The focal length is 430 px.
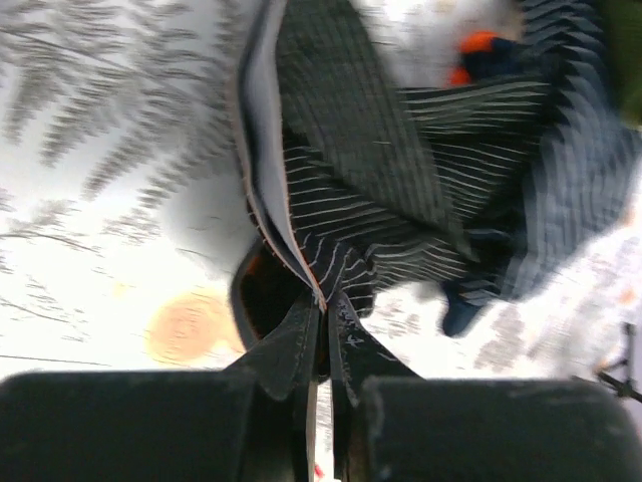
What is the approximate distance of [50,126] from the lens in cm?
15.1

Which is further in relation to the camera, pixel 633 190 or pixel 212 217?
pixel 633 190

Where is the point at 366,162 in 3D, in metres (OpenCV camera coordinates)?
(0.023, -0.040, 0.220)

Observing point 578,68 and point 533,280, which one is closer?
point 578,68

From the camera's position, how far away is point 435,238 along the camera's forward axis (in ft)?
0.84

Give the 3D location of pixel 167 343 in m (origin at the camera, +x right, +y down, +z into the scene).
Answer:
(-0.076, 0.051, 0.215)

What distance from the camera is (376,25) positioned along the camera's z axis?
21.1cm

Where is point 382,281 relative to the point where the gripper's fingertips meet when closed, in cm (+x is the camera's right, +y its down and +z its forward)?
(3.7, 0.4, 11.3)

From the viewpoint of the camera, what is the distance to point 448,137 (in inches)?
9.33

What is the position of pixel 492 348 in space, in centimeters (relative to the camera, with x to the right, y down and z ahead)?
(18.6, 11.7, 46.3)

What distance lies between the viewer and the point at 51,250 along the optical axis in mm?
167

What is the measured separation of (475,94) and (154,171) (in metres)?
0.16

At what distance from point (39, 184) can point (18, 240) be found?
0.075ft

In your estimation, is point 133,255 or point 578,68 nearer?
point 133,255

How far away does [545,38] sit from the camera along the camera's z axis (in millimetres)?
238

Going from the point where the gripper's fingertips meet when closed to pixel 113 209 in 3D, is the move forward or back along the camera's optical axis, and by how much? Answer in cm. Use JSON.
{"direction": "forward", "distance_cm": 2.5}

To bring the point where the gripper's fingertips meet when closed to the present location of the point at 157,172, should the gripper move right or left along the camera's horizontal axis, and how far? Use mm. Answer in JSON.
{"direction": "left", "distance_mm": 68}

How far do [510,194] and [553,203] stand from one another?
2.3 cm

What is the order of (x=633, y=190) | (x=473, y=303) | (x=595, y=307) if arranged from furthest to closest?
(x=595, y=307), (x=473, y=303), (x=633, y=190)

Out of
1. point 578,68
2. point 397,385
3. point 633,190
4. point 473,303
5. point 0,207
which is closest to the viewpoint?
point 397,385

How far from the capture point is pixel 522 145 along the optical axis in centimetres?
23.0

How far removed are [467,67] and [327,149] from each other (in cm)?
10.6

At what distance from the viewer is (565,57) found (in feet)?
0.75

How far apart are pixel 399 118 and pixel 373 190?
0.04 metres

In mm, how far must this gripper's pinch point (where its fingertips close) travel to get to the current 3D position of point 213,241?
80

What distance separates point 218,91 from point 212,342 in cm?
12.8

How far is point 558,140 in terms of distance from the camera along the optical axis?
217 mm
